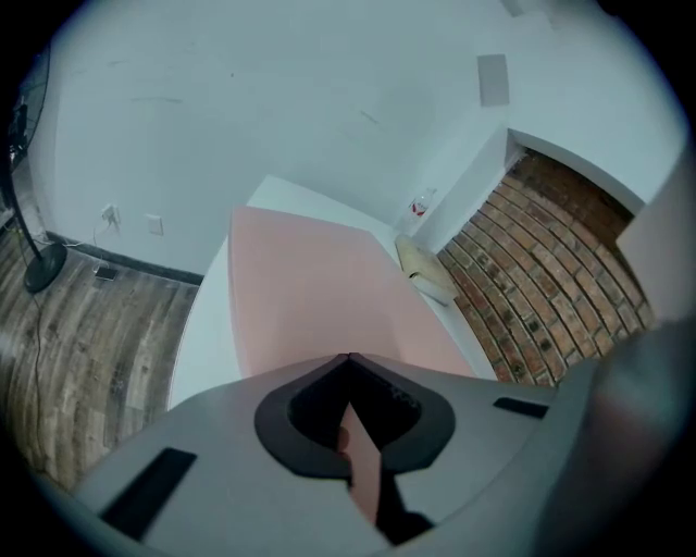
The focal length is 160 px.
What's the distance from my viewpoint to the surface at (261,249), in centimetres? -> It's 14.2cm away.
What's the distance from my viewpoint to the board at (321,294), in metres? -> I'd estimate 0.144m.
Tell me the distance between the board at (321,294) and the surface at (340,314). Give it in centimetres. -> Straight line: 2.5cm.
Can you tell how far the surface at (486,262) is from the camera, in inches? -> It's about 21.3in away.
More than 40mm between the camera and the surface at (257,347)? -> Yes
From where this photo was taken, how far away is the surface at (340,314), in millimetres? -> 140mm from the camera.
